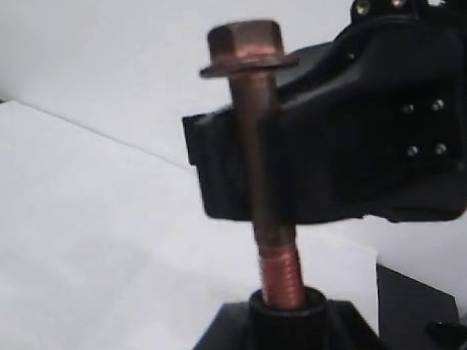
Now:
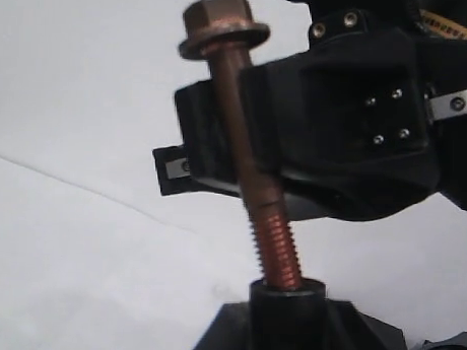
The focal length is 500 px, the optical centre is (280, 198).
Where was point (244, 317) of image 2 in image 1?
on the gripper
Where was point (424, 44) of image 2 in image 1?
moved
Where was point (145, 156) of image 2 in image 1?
hidden
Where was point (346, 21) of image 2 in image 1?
moved
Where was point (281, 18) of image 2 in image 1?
out of view
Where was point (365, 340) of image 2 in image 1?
on the gripper
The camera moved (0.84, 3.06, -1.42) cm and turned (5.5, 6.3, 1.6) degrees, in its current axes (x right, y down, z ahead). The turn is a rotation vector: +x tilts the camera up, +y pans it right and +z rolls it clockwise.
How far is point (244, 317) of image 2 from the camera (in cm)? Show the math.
Same point in image 1: it moves with the camera, so can't triangulate
Depth ≈ 10.5 cm
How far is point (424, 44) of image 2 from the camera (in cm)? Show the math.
Same point in image 1: it moved, so can't triangulate
Depth ≈ 15.8 cm
